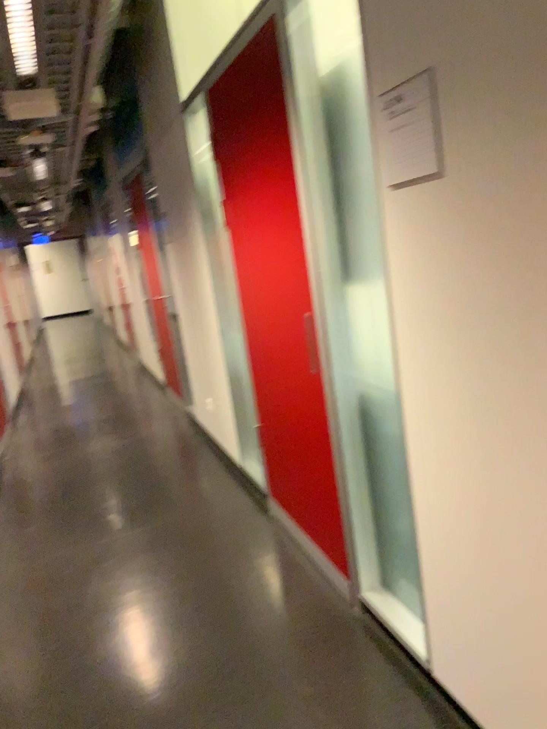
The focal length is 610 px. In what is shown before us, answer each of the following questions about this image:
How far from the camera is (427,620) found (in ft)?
5.89

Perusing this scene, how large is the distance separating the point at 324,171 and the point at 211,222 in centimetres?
163

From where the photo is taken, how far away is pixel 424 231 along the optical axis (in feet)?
4.68

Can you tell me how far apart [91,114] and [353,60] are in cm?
237

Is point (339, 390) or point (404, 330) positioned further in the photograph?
point (339, 390)

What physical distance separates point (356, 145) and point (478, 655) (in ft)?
4.89

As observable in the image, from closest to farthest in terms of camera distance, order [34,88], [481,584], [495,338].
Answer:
[495,338], [481,584], [34,88]

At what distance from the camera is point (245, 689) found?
6.40ft

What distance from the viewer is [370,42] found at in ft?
5.10

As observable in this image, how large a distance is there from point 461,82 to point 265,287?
5.19ft

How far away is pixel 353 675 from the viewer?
6.39ft

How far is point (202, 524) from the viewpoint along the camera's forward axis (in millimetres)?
3164

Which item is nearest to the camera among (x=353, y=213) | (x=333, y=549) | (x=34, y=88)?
(x=353, y=213)

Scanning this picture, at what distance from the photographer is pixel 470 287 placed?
1274mm

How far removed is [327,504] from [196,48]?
2.57 metres

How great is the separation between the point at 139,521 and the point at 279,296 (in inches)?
62.0

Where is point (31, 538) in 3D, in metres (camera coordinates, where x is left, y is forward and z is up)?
(1.30, 3.27, -0.98)

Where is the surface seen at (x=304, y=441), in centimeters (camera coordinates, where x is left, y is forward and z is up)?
(-14, 256, -36)

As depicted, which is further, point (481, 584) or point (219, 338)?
point (219, 338)

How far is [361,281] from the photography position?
198cm

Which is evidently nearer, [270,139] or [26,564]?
[270,139]

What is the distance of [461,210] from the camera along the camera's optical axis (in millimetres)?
1260

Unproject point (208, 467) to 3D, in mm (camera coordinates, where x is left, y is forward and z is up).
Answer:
(425, 4004, -732)
